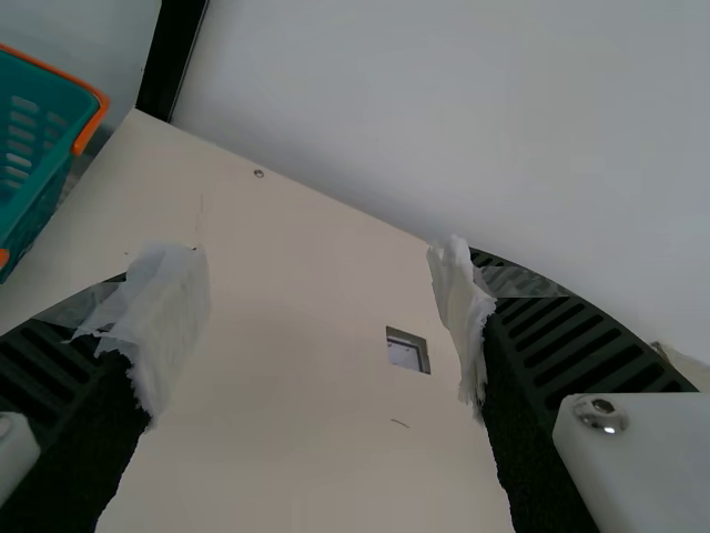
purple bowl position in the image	Not visible.
basket position in the image	89,89
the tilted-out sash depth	Not in frame.
